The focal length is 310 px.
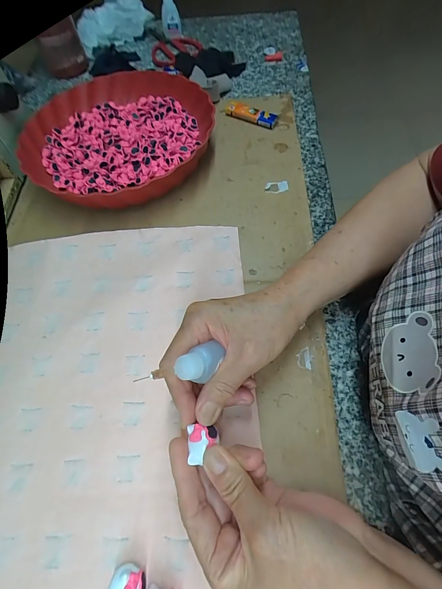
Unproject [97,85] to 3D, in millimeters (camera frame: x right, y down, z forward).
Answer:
(-178, -303, 442)

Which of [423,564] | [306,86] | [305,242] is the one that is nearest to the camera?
[423,564]

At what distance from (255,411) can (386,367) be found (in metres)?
0.109

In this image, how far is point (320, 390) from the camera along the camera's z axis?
0.262 meters

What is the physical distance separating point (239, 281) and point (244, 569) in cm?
22.2

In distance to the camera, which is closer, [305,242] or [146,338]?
[146,338]

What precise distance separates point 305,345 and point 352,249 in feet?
0.312

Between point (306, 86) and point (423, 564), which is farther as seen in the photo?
point (306, 86)

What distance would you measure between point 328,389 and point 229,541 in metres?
0.135

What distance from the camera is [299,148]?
41.8 cm

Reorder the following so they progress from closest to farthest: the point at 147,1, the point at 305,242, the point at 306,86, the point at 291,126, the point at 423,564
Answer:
the point at 423,564
the point at 305,242
the point at 291,126
the point at 306,86
the point at 147,1

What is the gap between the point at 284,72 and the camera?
52.0cm

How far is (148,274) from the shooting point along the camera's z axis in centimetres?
32.7

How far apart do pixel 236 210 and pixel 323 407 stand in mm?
231

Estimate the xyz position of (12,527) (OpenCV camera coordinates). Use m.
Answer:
(-0.156, 0.174, 0.229)

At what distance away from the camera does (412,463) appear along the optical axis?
176 mm

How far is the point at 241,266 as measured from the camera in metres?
0.326

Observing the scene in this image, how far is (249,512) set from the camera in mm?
169

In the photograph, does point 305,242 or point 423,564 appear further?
point 305,242

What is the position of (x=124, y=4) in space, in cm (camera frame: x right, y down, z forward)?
(-18.0, -54.2, 57.0)

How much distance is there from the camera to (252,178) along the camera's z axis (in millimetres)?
389

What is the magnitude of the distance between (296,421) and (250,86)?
519 mm

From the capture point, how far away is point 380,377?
0.677ft
